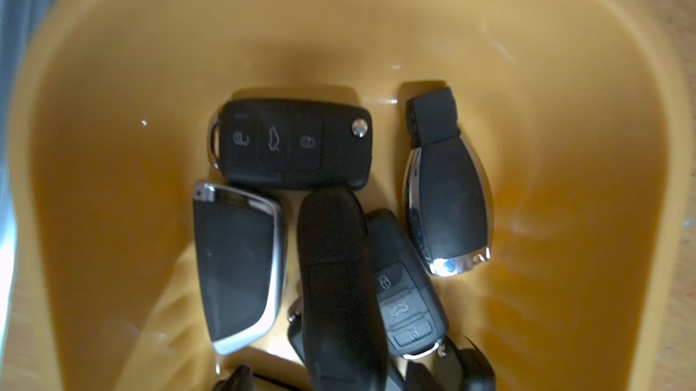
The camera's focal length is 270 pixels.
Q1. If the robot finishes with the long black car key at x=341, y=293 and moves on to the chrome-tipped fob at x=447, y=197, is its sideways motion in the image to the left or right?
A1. right

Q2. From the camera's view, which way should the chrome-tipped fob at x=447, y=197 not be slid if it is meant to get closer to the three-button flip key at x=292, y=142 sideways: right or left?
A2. right

